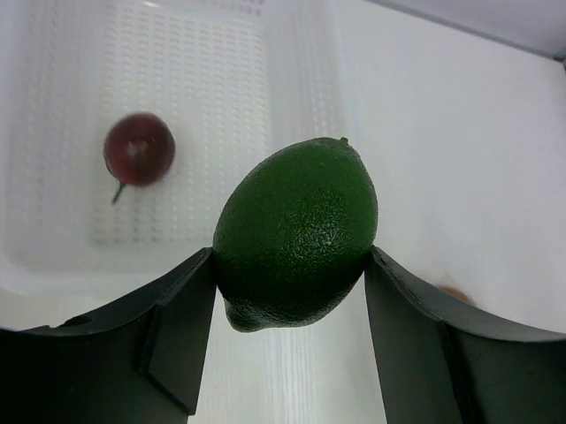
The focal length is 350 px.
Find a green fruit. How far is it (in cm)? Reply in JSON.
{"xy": [297, 225], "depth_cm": 12.3}
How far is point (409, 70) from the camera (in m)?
0.500
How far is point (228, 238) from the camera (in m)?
0.133
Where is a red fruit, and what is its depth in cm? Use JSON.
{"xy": [140, 143], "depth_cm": 28.2}
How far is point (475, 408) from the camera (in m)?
0.062
